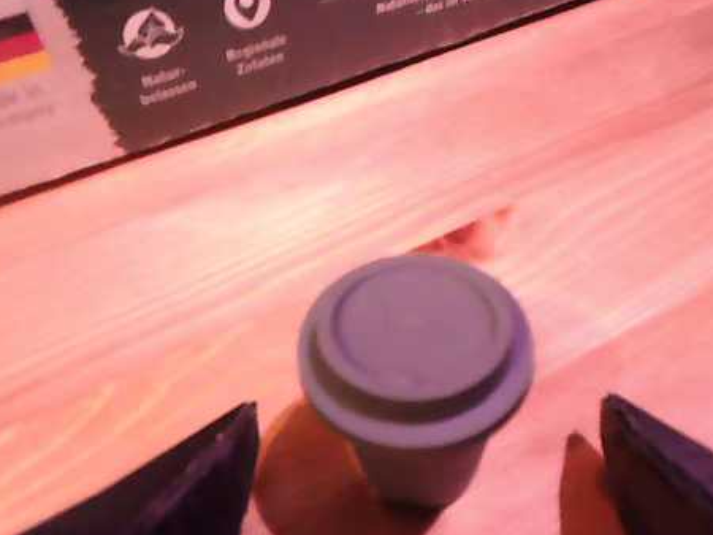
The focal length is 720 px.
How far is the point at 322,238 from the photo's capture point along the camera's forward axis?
0.575 feet

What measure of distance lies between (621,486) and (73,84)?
0.489ft

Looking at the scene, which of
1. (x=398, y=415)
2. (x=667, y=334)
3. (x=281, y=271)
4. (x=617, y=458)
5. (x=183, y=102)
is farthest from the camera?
(x=183, y=102)

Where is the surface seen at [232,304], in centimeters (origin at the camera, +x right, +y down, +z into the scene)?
(-2.8, 0.8, 16.3)

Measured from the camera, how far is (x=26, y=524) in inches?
5.21

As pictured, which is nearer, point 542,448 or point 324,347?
point 324,347

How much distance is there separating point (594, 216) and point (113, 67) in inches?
4.83

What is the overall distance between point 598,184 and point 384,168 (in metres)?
0.055

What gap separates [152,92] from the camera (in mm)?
187

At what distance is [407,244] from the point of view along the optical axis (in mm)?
172

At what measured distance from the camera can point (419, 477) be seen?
113 millimetres

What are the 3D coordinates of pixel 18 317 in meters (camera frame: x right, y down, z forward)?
(-0.075, 0.011, 0.165)

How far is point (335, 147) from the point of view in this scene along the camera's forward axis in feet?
0.650

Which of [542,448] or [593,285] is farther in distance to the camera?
[593,285]

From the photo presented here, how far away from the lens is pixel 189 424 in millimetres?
143

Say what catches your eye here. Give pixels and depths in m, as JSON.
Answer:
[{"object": "pine table", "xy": [709, 288], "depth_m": 0.156}, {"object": "coffee capsule", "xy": [417, 371], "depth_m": 0.099}]

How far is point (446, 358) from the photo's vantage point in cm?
10.0

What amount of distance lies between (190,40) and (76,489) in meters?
0.109
